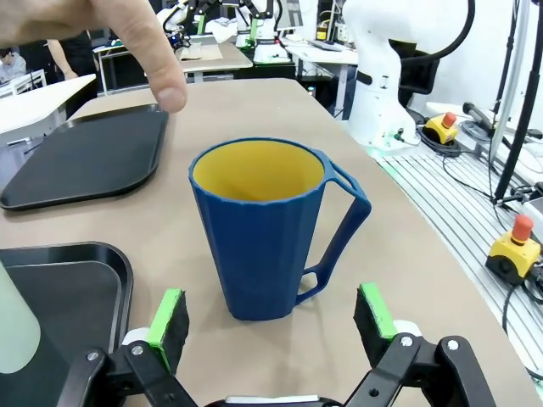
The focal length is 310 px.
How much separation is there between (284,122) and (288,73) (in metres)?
1.37

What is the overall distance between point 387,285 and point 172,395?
0.22 m

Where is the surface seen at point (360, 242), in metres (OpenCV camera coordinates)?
(0.088, 0.033, 0.292)

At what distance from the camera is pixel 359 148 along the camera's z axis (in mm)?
462

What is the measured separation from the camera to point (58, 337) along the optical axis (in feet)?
0.61

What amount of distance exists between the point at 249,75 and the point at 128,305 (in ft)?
5.92

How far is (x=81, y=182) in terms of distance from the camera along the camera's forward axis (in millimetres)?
369

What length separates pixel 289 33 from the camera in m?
2.59

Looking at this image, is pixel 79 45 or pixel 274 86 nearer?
pixel 274 86

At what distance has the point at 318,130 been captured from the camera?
1.689 feet

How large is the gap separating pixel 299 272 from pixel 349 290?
7.3cm

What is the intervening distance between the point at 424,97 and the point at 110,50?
152.81 inches

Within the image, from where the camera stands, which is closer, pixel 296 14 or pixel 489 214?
pixel 489 214

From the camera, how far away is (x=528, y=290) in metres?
0.38

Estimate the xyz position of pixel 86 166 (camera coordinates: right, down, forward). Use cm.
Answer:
(-27.8, -6.5, 40.4)

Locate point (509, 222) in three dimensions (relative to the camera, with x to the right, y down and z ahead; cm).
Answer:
(52.7, 2.9, 53.2)

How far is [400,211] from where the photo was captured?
1.095ft

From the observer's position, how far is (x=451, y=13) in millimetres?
1846

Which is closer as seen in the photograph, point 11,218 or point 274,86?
point 11,218

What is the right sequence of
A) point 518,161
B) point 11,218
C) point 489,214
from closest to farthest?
point 11,218 < point 489,214 < point 518,161

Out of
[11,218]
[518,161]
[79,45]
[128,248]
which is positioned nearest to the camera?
[128,248]

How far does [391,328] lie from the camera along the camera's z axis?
104mm

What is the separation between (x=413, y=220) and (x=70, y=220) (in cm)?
39.8
